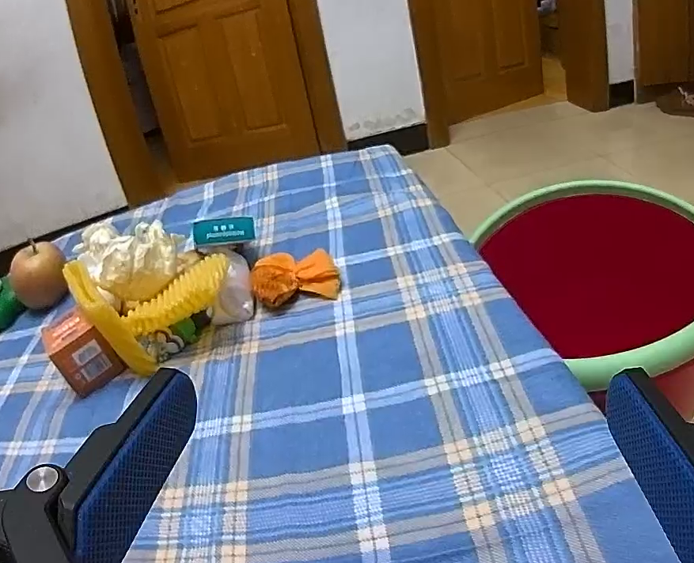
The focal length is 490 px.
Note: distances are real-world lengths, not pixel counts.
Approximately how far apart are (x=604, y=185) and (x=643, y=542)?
356mm

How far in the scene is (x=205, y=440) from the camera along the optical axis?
0.874 feet

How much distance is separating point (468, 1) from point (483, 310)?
2.226 m

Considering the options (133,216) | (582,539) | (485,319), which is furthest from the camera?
(133,216)

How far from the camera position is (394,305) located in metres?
0.334

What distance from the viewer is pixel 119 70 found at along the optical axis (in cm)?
179.9

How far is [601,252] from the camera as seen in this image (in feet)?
1.468

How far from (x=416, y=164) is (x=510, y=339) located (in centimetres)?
177.0

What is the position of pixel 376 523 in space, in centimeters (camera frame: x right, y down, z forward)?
(1.1, 11.1, 20.4)

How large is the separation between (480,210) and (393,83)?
728 millimetres

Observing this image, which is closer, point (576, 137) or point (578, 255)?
point (578, 255)

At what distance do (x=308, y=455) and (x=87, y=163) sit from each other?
2.005 m

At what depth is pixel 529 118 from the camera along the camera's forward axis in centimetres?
215.6

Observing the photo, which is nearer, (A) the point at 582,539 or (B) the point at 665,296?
(A) the point at 582,539

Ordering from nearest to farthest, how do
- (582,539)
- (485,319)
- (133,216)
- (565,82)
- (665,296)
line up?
(582,539) < (485,319) < (665,296) < (133,216) < (565,82)

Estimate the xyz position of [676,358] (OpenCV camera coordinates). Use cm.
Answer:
(19.7, 5.2, 24.5)

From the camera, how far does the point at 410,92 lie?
1.918 metres

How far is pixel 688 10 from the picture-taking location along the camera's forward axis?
1783 mm

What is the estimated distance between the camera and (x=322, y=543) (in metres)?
0.201

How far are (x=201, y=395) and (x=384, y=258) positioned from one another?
6.92 inches

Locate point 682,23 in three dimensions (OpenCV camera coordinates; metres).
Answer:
(1.718, -1.315, 1.828)

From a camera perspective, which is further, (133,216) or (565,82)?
(565,82)

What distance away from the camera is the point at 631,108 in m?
2.041
